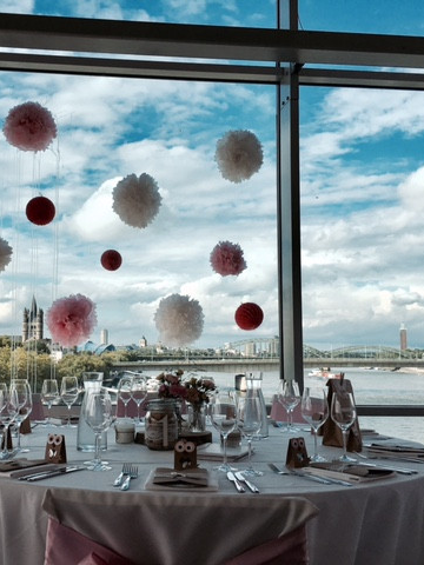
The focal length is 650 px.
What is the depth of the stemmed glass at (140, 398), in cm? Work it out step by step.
Edges: (137, 373), (140, 422)
Actual size ≈ 24.9 cm
Apparent size = √((140 - 137)² + (422 - 373)²) = 49 px
Distance = focal length · actual size / apparent size = 650 · 24.9 / 49 = 330.3 cm
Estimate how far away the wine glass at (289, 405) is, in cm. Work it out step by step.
Edges: (281, 381), (293, 428)
Actual size ≈ 23.4 cm
Apparent size = √((293 - 281)² + (428 - 381)²) = 49 px
Distance = focal length · actual size / apparent size = 650 · 23.4 / 49 = 310.4 cm
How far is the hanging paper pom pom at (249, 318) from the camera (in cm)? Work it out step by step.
Edges: (234, 316), (264, 316)
Actual size ≈ 23.3 cm
Apparent size = 264 - 234 = 30 px
Distance = focal length · actual size / apparent size = 650 · 23.3 / 30 = 504.8 cm
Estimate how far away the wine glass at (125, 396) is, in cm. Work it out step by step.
Edges: (125, 375), (124, 418)
Actual size ≈ 23.1 cm
Apparent size = √((125 - 124)² + (418 - 375)²) = 43 px
Distance = focal length · actual size / apparent size = 650 · 23.1 / 43 = 349.2 cm
